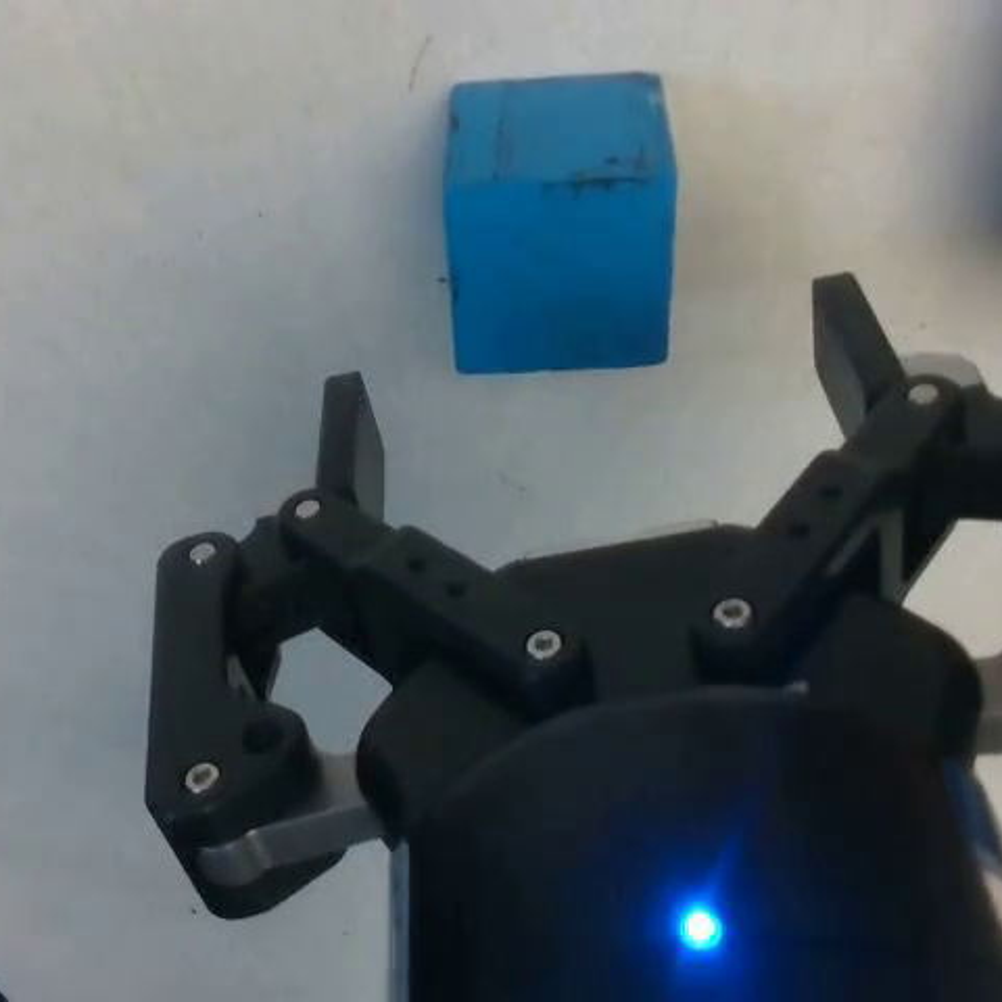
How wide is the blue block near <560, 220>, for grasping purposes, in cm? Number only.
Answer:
4.9
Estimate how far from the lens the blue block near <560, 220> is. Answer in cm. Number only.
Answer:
27.0
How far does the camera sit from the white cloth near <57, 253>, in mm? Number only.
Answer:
342
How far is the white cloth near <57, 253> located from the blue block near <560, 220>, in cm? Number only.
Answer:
14.6
